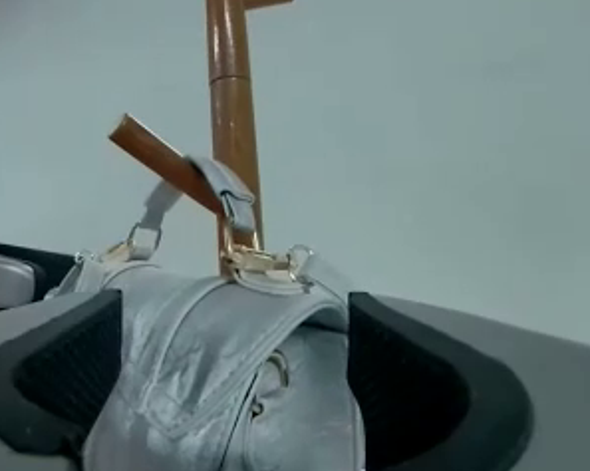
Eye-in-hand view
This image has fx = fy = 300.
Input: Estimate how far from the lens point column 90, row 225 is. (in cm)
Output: 78.1 centimeters
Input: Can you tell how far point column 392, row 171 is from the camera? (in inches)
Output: 24.5 inches
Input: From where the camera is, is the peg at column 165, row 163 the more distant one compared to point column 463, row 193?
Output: No
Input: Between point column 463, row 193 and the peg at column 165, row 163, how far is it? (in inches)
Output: 24.4 inches
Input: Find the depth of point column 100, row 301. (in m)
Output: 0.077 meters
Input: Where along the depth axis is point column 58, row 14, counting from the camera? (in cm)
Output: 71.9 centimeters
